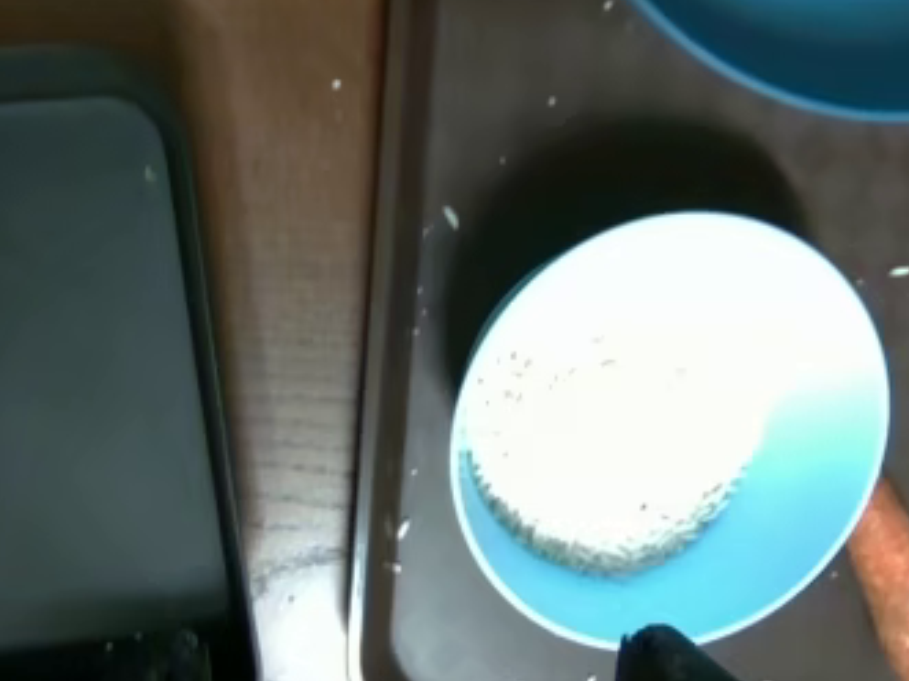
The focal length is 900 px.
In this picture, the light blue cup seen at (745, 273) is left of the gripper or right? right
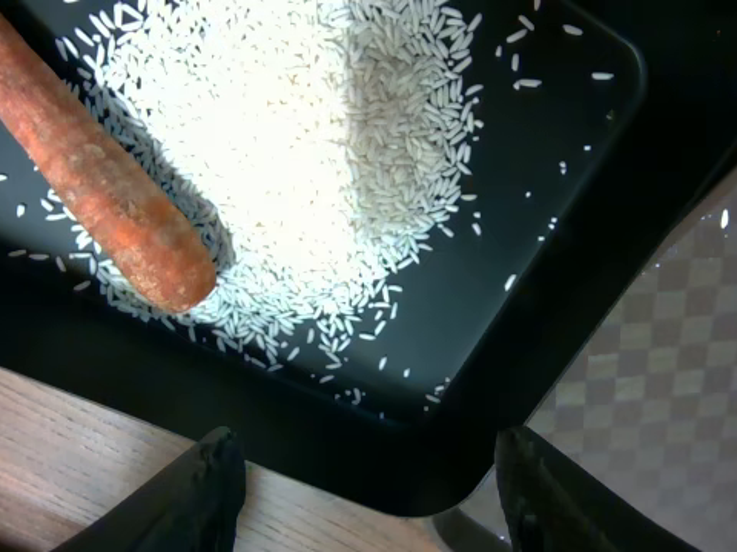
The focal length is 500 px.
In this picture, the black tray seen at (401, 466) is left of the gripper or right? right
